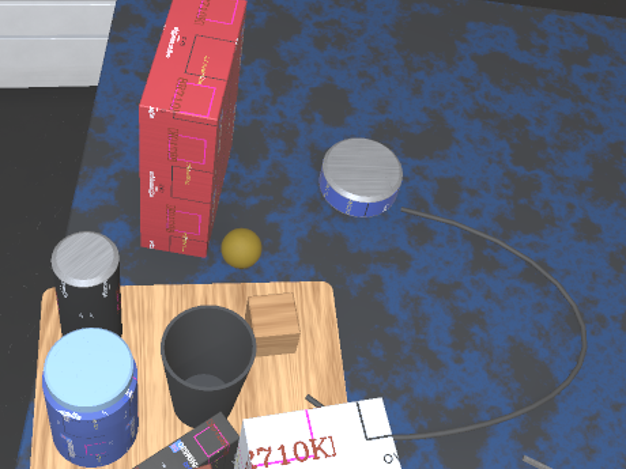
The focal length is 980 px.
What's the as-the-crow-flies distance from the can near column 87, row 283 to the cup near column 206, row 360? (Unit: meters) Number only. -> 0.145
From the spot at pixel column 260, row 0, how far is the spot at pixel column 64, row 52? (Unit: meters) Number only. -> 0.885
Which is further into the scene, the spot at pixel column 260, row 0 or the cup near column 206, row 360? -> spot at pixel column 260, row 0
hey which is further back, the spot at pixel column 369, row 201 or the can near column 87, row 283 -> spot at pixel column 369, row 201
